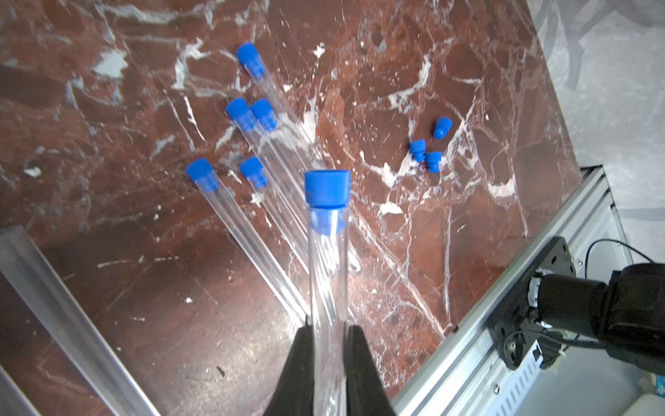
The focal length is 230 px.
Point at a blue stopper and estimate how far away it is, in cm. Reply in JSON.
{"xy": [253, 171], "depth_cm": 17.5}
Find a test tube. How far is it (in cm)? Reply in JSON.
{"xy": [202, 174], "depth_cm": 16.2}
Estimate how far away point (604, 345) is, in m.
0.247
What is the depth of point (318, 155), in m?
0.211
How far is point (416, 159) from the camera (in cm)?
25.4
